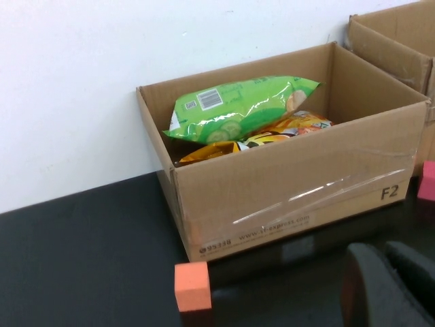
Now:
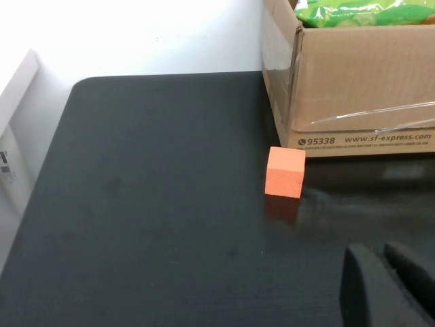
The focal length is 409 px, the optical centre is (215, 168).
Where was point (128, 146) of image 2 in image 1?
[37, 292]
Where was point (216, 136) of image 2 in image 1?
[124, 257]
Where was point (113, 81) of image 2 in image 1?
[11, 217]
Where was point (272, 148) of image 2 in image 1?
[176, 266]
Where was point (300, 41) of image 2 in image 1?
[175, 179]
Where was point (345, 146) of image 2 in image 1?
[241, 243]
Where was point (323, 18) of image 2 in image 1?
[195, 133]
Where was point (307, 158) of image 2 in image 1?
[211, 262]
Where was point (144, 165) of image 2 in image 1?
[56, 312]
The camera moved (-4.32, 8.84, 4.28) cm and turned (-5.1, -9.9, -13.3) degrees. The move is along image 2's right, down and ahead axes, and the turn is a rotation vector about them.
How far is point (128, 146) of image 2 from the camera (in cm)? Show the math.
Match in image 1: (37, 292)
Lens distortion: small
With the camera's turn undone = (37, 292) rotated by (5.1, 9.9, 13.3) degrees = (100, 215)
Shift in y = 215 − 146 = 69 px
Pixels from centre = 215 − 168 = 47 px
Depth = (focal length × move down − pixels from centre × move ahead) ÷ shift = (409 × 8.84 − 47 × 4.28) ÷ 69 = (3615.56 − 201.16) ÷ 69 = 3414.4 ÷ 69 = 49.5 cm
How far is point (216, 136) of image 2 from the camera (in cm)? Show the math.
Match in image 1: (124, 257)
Lens distortion: small
With the camera's turn undone = (124, 257) rotated by (5.1, 9.9, 13.3) degrees = (183, 204)
Shift in y = 204 − 136 = 68 px
Pixels from centre = 204 − 168 = 36 px
Depth = (focal length × move down − pixels from centre × move ahead) ÷ shift = (409 × 8.84 − 36 × 4.28) ÷ 68 = (3615.56 − 154.08) ÷ 68 = 3461.48 ÷ 68 = 50.9 cm
